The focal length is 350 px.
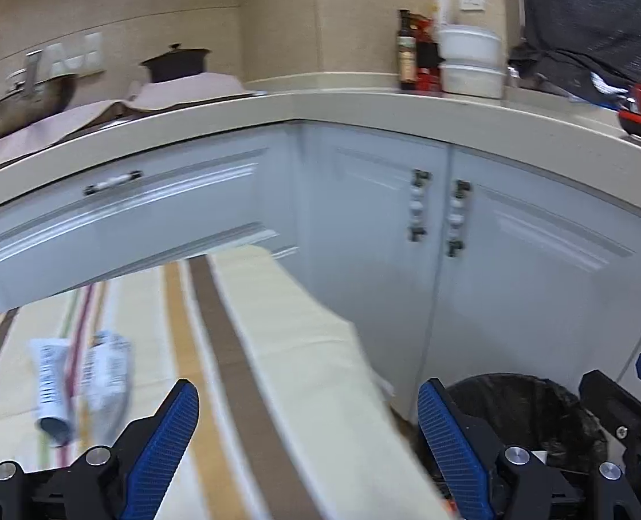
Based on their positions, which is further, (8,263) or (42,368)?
(8,263)

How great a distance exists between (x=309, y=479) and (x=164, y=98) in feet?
2.469

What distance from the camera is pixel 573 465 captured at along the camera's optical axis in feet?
1.088

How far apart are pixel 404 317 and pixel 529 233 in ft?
1.083

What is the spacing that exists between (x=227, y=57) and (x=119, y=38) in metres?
0.397

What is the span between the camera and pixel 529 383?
42.4cm

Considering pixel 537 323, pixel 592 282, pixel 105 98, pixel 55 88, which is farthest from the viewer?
pixel 105 98

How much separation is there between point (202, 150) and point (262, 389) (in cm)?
55.3

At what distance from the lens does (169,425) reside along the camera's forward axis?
88 millimetres

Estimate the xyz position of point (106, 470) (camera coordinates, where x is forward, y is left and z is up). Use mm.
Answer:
(61, 51, -48)

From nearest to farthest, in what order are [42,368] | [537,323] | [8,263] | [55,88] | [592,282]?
[42,368]
[592,282]
[537,323]
[8,263]
[55,88]

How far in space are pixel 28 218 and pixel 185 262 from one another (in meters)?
0.384

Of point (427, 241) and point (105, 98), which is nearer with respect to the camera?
point (427, 241)

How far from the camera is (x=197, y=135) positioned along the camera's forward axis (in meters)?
0.623

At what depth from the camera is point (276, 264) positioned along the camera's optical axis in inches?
15.91

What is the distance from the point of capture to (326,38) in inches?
30.16

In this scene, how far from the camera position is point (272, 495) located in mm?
166

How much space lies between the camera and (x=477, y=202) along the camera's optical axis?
456 mm

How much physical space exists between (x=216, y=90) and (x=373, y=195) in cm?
44.5

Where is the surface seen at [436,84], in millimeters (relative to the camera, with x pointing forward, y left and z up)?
(855, -317, 489)

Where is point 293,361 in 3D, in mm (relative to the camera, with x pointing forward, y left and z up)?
(263, 21, -78)

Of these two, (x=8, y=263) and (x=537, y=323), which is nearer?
(x=537, y=323)

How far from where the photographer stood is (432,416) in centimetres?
10.0
